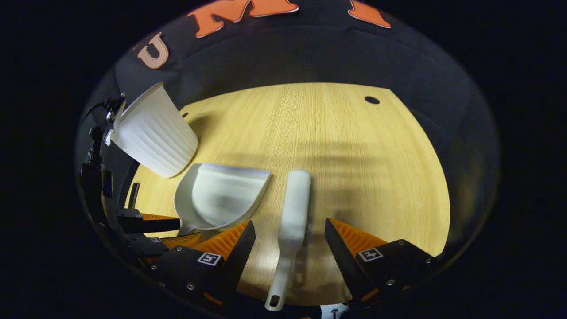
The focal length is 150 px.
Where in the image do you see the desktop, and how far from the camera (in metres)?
(354, 146), 0.245 metres

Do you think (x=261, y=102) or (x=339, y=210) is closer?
(x=339, y=210)

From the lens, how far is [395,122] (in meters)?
0.25

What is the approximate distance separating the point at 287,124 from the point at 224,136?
15.4 centimetres

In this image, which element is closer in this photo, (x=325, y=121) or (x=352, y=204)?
(x=352, y=204)

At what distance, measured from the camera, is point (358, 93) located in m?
0.33

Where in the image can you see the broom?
(290, 226)

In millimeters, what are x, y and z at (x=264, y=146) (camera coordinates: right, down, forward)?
(-32, -61, 285)

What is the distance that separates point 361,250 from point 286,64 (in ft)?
1.68

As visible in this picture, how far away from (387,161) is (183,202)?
1.258 feet

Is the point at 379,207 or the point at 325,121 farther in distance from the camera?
the point at 325,121

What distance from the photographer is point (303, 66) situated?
33.2 cm

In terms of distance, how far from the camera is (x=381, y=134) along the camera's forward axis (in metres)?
0.25

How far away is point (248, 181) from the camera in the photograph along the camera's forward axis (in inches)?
9.38

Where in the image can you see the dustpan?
(219, 197)

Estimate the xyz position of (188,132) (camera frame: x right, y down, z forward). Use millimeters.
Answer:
(-216, -110, 282)

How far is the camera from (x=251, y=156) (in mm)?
277

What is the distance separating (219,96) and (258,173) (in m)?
0.48

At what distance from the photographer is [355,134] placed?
258 mm

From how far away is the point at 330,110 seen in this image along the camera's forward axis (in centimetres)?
30.8
